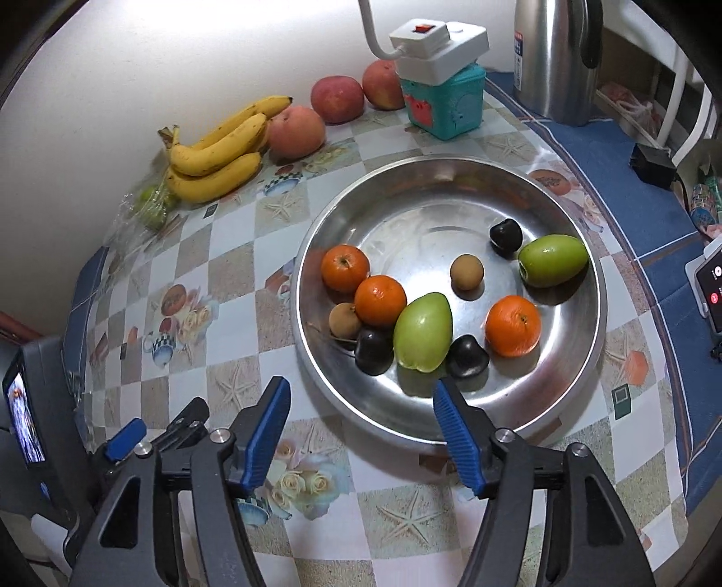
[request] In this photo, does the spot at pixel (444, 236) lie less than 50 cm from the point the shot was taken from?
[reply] yep
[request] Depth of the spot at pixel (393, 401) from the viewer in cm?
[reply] 17.7
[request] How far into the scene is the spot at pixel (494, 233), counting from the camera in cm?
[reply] 18.7
